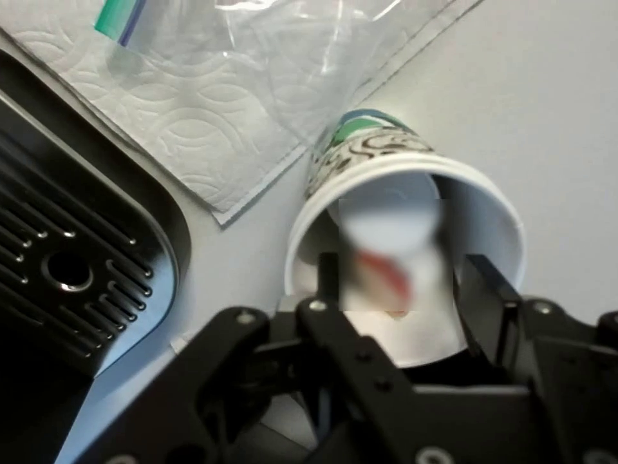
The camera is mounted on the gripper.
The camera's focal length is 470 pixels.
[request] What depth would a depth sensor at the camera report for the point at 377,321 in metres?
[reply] 0.204
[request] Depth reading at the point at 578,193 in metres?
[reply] 0.288
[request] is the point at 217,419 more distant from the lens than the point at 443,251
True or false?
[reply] false
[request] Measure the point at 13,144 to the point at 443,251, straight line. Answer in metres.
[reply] 0.206
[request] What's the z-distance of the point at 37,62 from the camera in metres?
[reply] 0.244
